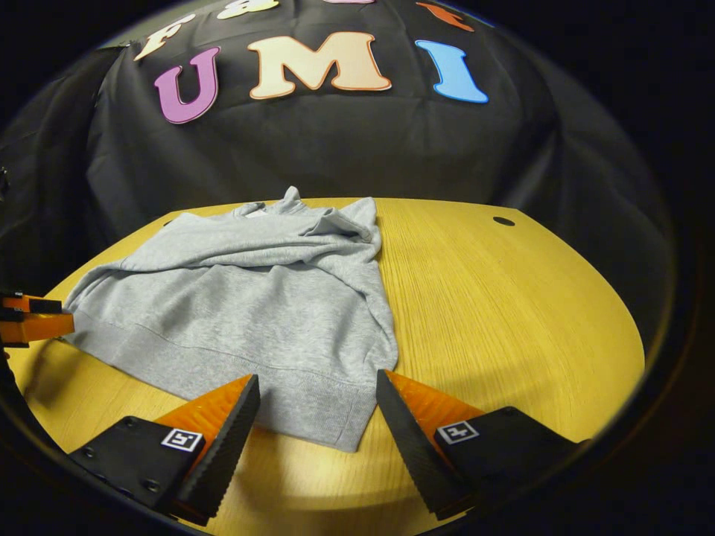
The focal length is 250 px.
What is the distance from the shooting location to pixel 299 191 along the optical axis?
607 mm

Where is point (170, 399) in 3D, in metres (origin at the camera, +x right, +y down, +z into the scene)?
(-0.138, 0.117, 0.113)

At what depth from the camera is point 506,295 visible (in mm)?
239

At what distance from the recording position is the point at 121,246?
0.397 metres

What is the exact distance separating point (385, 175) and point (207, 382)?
1.991 ft

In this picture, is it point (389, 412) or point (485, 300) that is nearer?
point (389, 412)

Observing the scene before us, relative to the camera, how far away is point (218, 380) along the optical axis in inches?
5.38

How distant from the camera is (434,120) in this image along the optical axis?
0.475m

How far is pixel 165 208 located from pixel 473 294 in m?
0.914

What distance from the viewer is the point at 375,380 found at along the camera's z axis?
0.498 feet

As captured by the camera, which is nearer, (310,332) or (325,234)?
(310,332)

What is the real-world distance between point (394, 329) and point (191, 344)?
0.592 feet

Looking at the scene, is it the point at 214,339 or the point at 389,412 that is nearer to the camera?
the point at 389,412

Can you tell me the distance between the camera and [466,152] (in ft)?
1.707

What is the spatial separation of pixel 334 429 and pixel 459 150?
2.229 ft

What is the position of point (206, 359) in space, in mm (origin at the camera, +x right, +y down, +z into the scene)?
(-117, 84, 149)

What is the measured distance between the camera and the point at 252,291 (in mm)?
229
